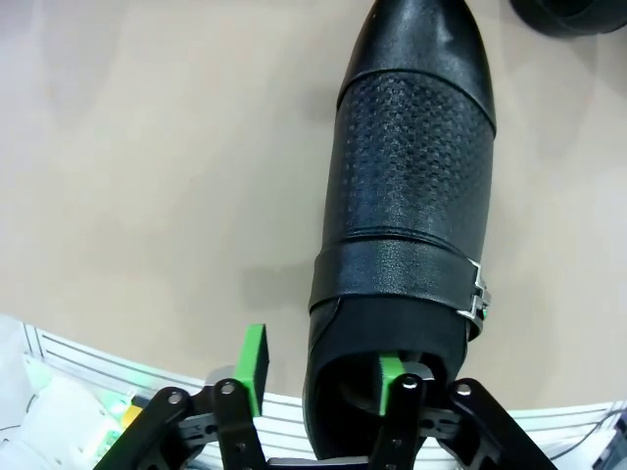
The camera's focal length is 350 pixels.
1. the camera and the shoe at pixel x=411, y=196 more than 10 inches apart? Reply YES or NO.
NO.
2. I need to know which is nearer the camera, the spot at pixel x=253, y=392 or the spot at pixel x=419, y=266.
The spot at pixel x=253, y=392.
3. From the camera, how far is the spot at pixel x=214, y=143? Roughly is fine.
8 inches.
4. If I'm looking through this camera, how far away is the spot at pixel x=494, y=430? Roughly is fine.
3 inches.
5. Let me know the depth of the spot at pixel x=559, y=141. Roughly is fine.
7 inches.
